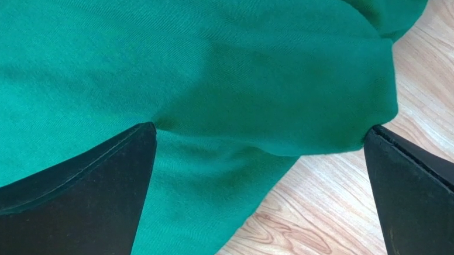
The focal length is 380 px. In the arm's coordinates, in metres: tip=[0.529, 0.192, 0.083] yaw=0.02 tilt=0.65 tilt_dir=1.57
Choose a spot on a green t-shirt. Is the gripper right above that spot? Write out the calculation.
Green t-shirt: at (136, 27)
Going straight down, the gripper lands at: (257, 118)
Offset right in the picture ≈ -0.050 m
Offset up in the picture ≈ 0.039 m
Picture right, in the arm's axes = (cos(yaw), sin(yaw)) = (cos(0.02), sin(0.02)) = (1.000, 0.020)
Picture up, in the arm's axes = (-sin(yaw), cos(yaw)) = (-0.020, 1.000)
Move = offset right × picture right + offset up × picture up = -0.050 × (1.000, 0.020) + 0.039 × (-0.020, 1.000) = (-0.051, 0.038) m
Target = tip + move = (0.529, 0.192) + (-0.051, 0.038) = (0.478, 0.230) m
Length of the move = √((-0.051)² + 0.038²) = 0.064 m
Lined up (within 0.02 m)? 0.064 ≥ 0.02, so no
